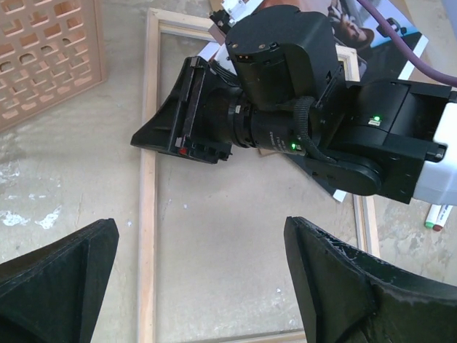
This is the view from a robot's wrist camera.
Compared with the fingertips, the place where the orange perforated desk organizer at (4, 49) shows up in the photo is higher.
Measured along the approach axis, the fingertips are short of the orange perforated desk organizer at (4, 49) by 17 centimeters.
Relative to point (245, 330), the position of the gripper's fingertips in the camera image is higher.
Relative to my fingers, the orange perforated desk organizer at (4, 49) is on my left.
